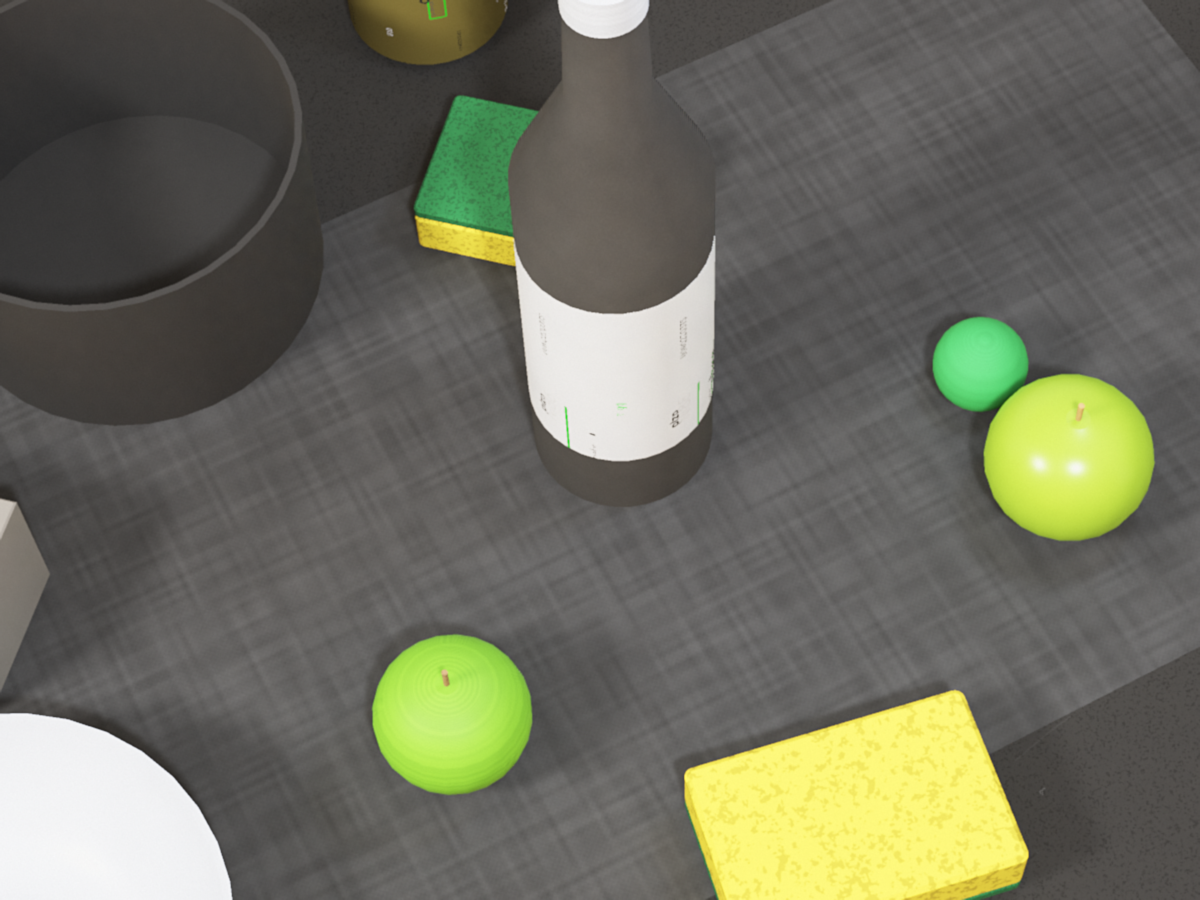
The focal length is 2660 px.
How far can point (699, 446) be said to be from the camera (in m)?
1.104

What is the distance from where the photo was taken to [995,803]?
100.9 centimetres

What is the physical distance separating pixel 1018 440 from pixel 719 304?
164 millimetres

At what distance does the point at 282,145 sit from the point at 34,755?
30.7 centimetres

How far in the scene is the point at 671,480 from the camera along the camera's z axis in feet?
3.625

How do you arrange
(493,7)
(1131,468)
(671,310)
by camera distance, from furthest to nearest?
(493,7)
(1131,468)
(671,310)

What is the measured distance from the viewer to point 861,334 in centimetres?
115.1

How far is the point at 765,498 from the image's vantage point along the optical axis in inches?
43.80

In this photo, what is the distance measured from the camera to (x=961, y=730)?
1024 millimetres

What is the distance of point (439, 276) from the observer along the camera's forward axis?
1172 millimetres

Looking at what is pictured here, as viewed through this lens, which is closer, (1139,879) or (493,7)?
(1139,879)

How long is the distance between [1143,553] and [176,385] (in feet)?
1.342

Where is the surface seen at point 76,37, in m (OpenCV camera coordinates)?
(-0.229, -0.181, 1.164)

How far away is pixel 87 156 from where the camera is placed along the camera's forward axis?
1206 millimetres

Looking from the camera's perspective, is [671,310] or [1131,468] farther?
[1131,468]

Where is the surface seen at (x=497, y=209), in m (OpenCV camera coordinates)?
(-0.045, -0.104, 1.154)

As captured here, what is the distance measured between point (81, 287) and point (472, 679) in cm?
28.7

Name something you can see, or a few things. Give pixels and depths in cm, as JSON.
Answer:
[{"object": "sponge", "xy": [861, 812], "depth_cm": 100.9}]
